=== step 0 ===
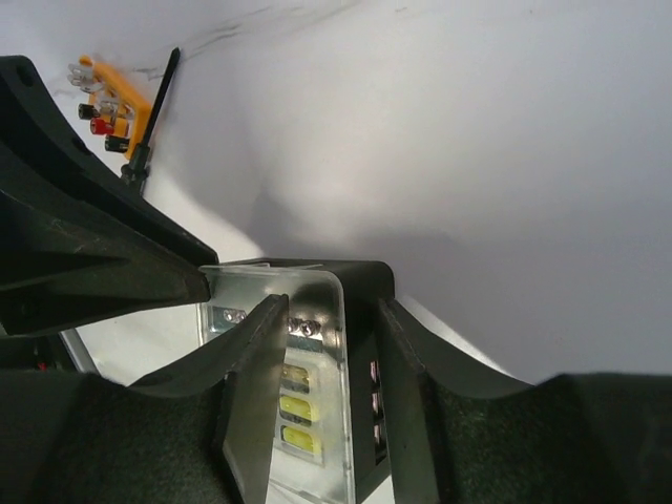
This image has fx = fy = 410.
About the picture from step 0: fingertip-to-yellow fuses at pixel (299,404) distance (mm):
39
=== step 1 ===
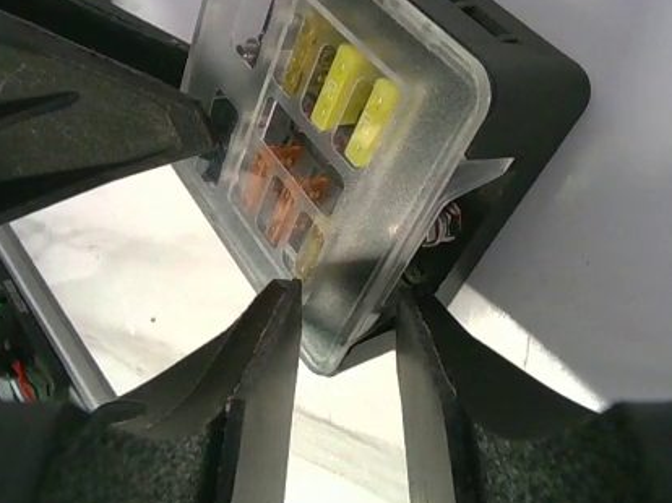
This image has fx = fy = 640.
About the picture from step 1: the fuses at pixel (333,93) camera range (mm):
131
